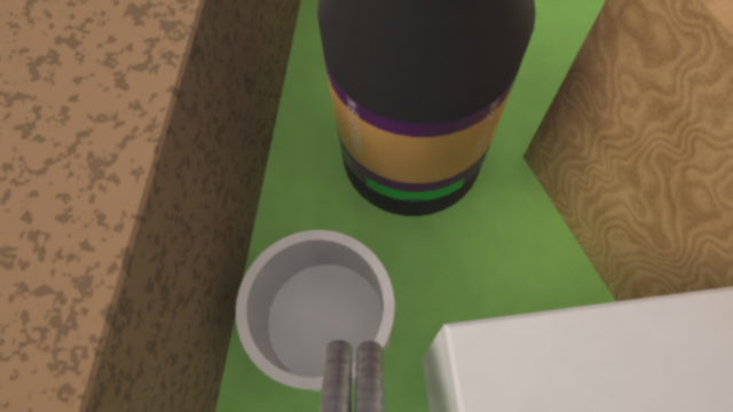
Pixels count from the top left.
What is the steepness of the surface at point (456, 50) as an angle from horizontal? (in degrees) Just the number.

60

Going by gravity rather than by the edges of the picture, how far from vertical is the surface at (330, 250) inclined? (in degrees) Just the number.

1

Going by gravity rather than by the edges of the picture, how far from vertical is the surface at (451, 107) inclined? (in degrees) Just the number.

0

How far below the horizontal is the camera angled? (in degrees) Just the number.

69

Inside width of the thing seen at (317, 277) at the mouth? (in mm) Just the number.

38

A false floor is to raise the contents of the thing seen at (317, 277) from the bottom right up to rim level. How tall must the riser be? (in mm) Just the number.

27

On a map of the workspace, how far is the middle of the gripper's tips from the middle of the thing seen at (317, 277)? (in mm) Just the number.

23

